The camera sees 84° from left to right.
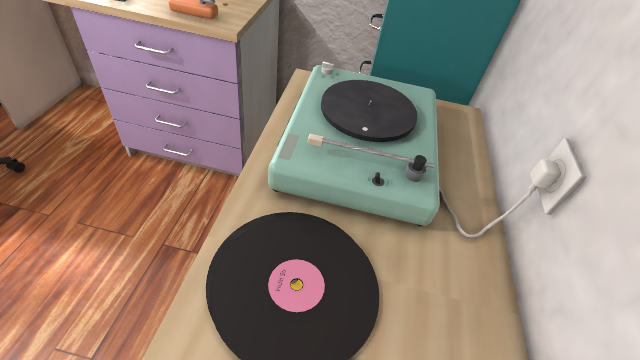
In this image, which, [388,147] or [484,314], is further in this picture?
[388,147]

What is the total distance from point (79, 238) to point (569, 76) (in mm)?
1652

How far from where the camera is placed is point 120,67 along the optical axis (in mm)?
1348

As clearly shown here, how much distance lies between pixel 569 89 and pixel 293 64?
4.441 feet

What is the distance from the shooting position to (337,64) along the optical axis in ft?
5.518

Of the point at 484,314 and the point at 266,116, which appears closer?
the point at 484,314

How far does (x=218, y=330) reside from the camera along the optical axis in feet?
1.537

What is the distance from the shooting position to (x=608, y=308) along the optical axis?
38.5cm

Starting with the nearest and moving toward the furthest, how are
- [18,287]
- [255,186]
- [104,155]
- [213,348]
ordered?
[213,348]
[255,186]
[18,287]
[104,155]

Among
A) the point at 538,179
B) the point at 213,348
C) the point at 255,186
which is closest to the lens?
the point at 213,348

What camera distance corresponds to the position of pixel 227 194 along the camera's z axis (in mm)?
1657

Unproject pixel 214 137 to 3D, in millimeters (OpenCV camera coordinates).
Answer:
(-449, -181, 1505)

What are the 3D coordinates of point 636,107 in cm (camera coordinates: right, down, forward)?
(36.8, -8.4, 41.2)

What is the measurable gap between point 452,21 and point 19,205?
1.775 metres

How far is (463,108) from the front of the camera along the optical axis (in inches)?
36.23

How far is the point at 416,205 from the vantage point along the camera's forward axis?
0.588 metres

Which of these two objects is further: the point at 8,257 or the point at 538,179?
the point at 8,257

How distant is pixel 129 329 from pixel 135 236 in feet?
1.264

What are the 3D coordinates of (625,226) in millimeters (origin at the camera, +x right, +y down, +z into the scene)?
(335, 51, 388)

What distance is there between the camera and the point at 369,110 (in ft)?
2.348

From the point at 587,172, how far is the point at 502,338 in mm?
259

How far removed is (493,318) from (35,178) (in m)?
1.880

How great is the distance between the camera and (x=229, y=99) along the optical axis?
1.347 m
